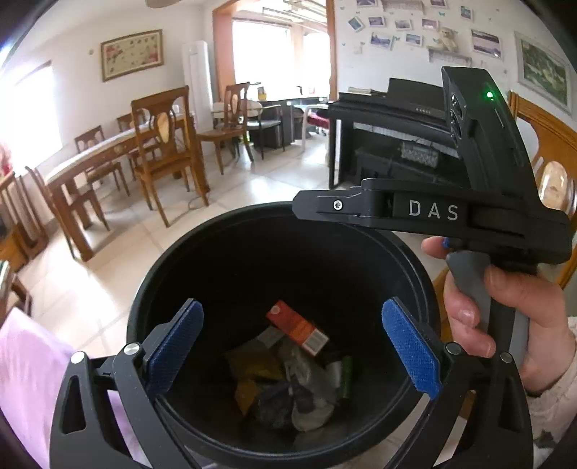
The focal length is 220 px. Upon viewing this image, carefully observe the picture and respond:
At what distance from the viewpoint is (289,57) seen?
3197 mm

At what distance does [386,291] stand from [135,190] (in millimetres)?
2828

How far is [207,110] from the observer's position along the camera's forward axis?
2633mm

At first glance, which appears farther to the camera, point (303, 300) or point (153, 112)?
point (153, 112)

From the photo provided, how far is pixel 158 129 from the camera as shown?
46.66 inches

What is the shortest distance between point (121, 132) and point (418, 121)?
10.893 feet

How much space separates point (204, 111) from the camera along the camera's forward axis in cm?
261.4

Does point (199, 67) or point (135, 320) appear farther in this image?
point (199, 67)

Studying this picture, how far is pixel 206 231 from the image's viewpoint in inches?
9.17

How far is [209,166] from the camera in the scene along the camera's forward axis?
246.6cm

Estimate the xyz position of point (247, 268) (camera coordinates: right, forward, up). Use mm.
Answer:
(-51, 274, -34)

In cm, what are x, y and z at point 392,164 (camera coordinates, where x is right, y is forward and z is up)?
(62.9, 118.5, 46.7)

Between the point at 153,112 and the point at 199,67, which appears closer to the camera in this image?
the point at 153,112

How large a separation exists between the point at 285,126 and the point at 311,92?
1.42 m

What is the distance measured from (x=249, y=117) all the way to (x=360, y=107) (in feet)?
4.93

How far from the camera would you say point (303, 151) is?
2.73m

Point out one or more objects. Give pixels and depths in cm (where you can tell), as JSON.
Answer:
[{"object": "purple cloth", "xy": [29, 378]}, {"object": "red carton", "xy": [298, 329]}, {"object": "black trash bin", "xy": [216, 231], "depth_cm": 23.9}, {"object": "black piano", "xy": [396, 143]}]

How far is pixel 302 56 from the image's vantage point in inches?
128.18
